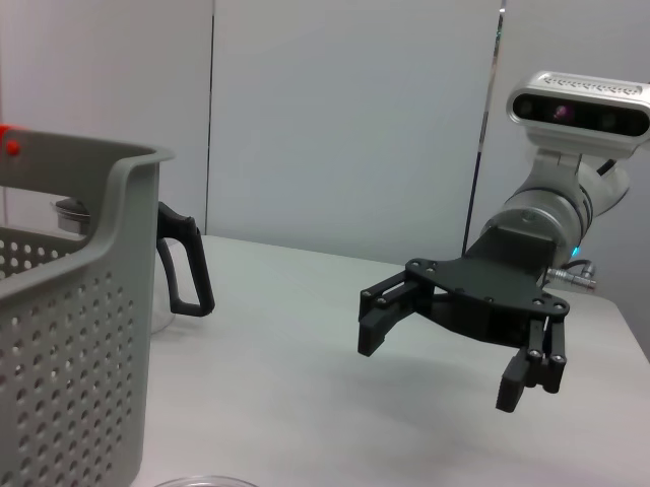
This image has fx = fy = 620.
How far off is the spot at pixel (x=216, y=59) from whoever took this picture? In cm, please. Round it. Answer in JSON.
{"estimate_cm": 90}
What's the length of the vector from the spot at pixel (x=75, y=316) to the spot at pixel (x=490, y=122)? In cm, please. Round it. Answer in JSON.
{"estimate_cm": 71}
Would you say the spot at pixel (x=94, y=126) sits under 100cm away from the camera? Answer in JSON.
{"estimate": true}
